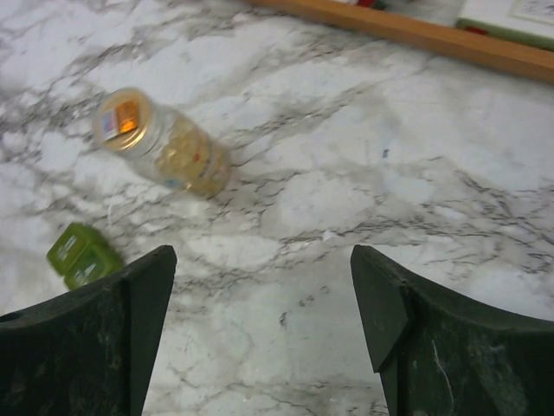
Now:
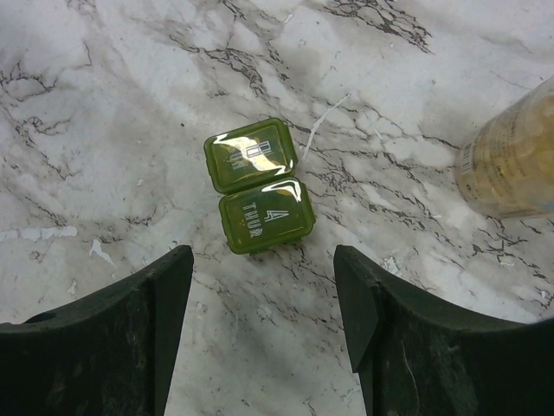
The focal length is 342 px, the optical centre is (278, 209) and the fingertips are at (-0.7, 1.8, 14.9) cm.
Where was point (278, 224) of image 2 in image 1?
[93, 273]
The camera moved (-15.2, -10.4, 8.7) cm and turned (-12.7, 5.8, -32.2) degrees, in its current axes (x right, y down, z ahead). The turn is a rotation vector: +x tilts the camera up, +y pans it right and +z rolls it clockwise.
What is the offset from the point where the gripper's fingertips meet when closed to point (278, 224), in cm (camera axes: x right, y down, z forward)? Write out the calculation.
Match in image 1: (93, 273)
Lens distortion: small
Without the rotation = (93, 273) rotated by (12.7, -5.8, 32.2) degrees = (59, 75)
Shift in x = 59 - 278 = -219 px
Pixels from centre = 59 - 278 = -219 px
Depth = (focal length × move right - pixels from centre × move ahead) / shift = (342 × (-15.2) - (-219) × 8.7) / (-219) = (-5198.4 - (-1905.3)) / (-219) = -3293.1 / (-219) = 15.0 cm
Right of the camera = (x - centre x) × depth / focal length = (278 - 278) × 15.0 / 342 = 0.0 cm
Down from the camera = (y - centre y) × depth / focal length = (224 - 209) × 15.0 / 342 = 0.7 cm
From the fingertips = (right, down, depth) - fingertips = (0.0, 0.7, 15.0) - (-0.7, 1.8, 14.9) = (0.7, -1.1, 0.1) cm
Between the fingers? maybe
